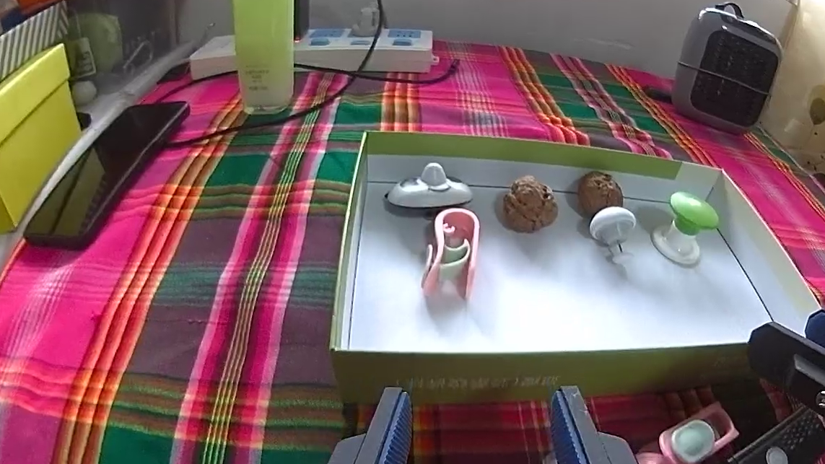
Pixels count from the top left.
If the pink clip and the green bottle @ <264, 20> swapped places, on which side of the pink clip would the green bottle @ <264, 20> then be in the image, right or left?
1. left
2. right
2
If a robot wrongly reported which side of the green knob @ <690, 222> the black phone is on, what did it report, left or right?
1. left
2. right
2
If this photo were flipped left to right, which half would the black phone appear in, left or right?
1. left
2. right
2
Once the picture is rotated 180 degrees, which would have the smaller top-origin y pixel value, the green bottle @ <264, 20> or the grey hook?
1. the grey hook
2. the green bottle
1
Is it untrue that the pink clip is not right of the green bottle @ <264, 20>?
1. yes
2. no
1
